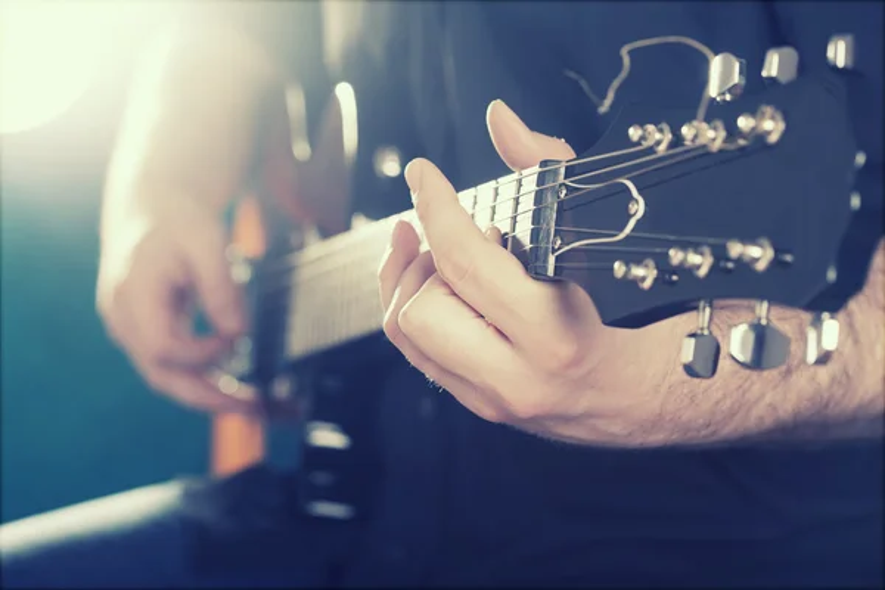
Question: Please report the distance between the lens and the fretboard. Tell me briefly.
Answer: I'd say 84.3 cm.

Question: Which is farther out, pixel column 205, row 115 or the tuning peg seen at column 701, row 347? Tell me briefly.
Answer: Pixel column 205, row 115, I'd say.

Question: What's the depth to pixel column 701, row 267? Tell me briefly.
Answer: Roughly 57.0 cm from the viewpoint.

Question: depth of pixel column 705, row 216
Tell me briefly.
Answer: 58.0 cm.

